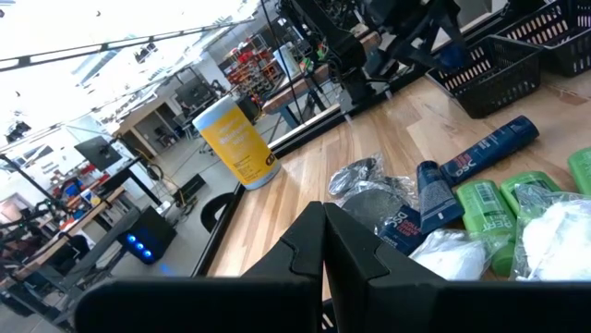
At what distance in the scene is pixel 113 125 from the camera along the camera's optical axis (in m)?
4.821

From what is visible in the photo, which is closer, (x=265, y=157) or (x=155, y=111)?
(x=265, y=157)

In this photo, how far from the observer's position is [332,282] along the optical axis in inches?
3.52

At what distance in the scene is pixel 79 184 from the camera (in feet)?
11.862

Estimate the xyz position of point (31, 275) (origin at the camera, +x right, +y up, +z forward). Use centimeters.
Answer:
(-249.3, -99.0, 277.8)

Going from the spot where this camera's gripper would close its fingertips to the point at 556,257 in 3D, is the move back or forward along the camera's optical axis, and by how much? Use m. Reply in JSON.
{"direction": "forward", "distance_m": 0.071}

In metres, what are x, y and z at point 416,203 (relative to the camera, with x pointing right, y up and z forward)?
(0.141, -0.041, 0.352)

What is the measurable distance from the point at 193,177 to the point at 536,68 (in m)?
4.891

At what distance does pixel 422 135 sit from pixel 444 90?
0.075 meters

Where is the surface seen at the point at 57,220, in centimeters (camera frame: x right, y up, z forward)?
(-265.1, -56.4, 327.0)

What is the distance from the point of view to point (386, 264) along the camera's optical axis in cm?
6.3

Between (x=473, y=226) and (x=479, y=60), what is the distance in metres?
0.376

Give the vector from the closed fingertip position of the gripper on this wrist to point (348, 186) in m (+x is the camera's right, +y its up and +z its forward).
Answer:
(0.067, -0.006, 0.344)

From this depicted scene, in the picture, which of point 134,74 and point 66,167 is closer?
point 66,167

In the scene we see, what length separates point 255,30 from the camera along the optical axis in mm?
5263

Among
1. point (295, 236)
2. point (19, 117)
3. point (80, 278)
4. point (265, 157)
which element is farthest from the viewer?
point (19, 117)

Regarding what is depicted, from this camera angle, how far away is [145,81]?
5026mm

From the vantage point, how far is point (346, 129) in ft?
2.282

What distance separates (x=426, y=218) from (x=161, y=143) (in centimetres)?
551.4

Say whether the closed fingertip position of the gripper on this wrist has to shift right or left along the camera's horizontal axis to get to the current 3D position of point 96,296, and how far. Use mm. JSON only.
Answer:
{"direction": "left", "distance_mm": 33}

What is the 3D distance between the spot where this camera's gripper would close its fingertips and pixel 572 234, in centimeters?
16.8

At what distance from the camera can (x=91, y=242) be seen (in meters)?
3.450

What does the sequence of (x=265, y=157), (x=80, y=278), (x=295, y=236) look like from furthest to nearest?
(x=80, y=278) → (x=265, y=157) → (x=295, y=236)

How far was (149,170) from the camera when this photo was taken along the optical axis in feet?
15.256

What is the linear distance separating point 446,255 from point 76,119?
18.116 ft

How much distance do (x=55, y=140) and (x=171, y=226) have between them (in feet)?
7.096

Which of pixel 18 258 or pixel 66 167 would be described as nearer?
pixel 18 258
